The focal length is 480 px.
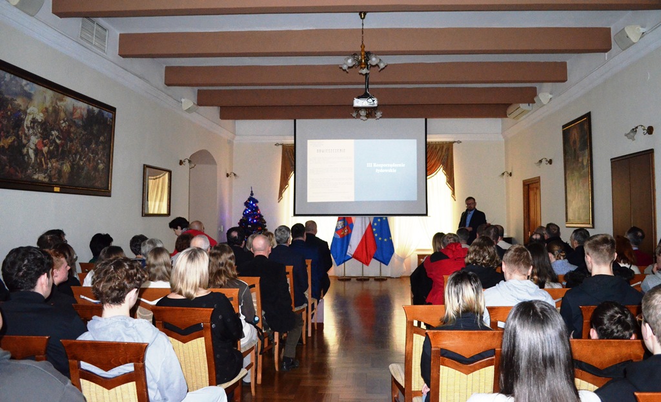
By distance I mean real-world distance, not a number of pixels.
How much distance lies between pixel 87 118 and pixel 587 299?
548 centimetres

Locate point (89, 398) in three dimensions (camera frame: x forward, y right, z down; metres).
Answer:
(1.89, -0.94, 0.77)

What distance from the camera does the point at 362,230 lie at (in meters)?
11.5

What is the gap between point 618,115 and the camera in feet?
20.5

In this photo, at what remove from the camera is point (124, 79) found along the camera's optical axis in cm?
659

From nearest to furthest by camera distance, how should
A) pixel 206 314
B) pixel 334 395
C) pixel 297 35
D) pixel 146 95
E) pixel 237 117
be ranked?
pixel 206 314, pixel 334 395, pixel 297 35, pixel 146 95, pixel 237 117

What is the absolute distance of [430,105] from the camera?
10086mm

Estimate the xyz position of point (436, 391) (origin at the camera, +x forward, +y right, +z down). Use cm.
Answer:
(204, 45, 80)

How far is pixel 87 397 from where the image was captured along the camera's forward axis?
6.23ft

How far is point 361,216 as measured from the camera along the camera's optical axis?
10.2 metres

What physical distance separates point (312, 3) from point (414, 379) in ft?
12.0

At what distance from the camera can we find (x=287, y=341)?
175 inches

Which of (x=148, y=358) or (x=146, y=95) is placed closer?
(x=148, y=358)

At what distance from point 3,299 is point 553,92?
832 centimetres

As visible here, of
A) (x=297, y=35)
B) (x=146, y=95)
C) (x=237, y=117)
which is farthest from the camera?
(x=237, y=117)

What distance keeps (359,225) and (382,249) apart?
0.78 m

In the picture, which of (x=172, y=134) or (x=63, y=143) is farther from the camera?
(x=172, y=134)

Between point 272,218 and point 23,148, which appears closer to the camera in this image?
point 23,148

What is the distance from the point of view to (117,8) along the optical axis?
4.92 m

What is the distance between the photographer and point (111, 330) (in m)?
1.96

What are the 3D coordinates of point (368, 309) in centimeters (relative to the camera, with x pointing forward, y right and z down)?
(739, 58, 165)

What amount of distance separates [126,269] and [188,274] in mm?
742

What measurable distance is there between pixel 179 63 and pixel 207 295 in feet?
19.1
